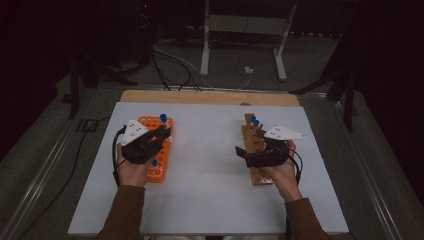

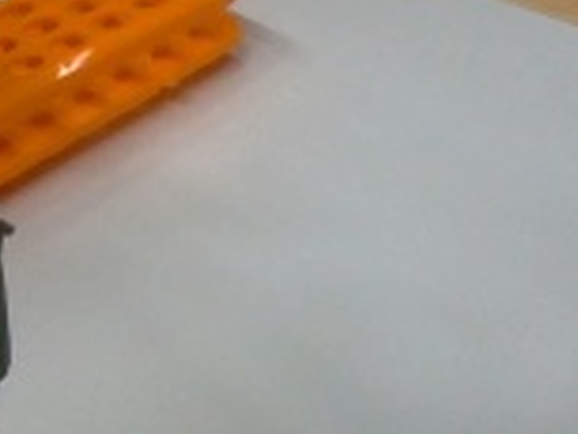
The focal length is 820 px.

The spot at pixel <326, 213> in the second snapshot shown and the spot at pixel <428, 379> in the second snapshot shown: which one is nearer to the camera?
the spot at pixel <428, 379> in the second snapshot shown
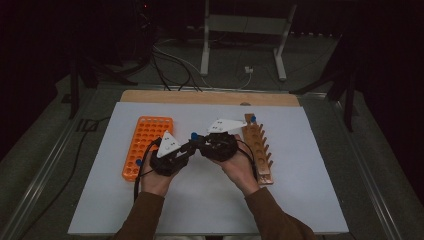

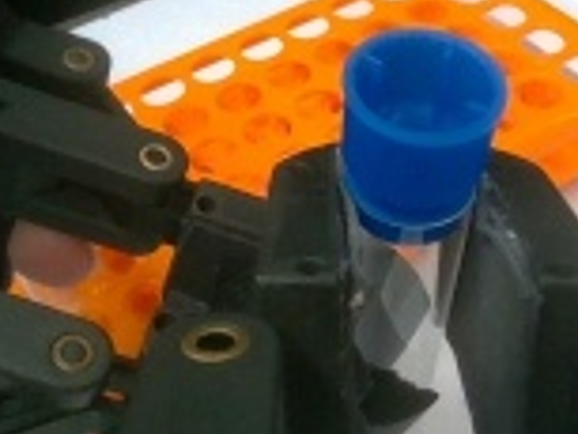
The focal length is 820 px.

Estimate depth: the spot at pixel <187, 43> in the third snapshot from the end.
39.3 cm
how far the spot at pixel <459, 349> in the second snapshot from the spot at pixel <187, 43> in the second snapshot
20.2 cm
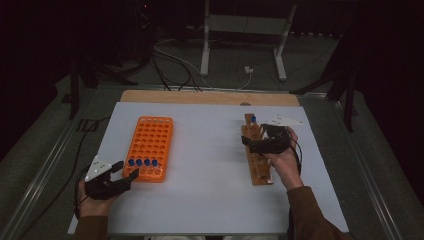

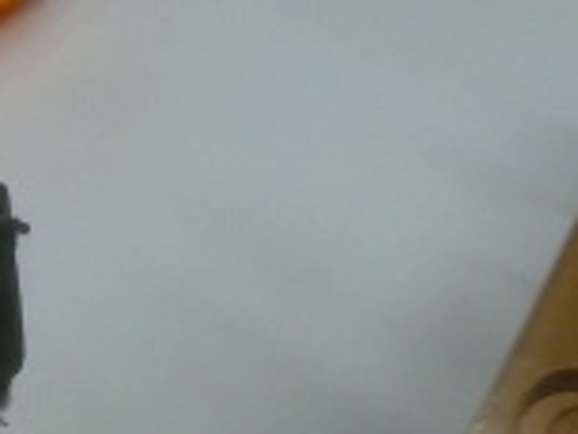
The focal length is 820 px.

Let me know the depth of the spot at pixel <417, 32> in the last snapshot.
32.8 cm
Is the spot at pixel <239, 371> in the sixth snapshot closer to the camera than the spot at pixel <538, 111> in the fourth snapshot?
yes
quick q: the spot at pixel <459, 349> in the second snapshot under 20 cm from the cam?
no
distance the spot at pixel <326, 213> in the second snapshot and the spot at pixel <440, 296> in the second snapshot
6.1 cm
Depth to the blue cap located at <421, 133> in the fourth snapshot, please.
6.3 cm
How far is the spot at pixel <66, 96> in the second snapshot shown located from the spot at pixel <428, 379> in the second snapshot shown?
20.4 cm
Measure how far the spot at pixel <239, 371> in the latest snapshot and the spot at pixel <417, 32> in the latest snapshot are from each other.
16.1 cm
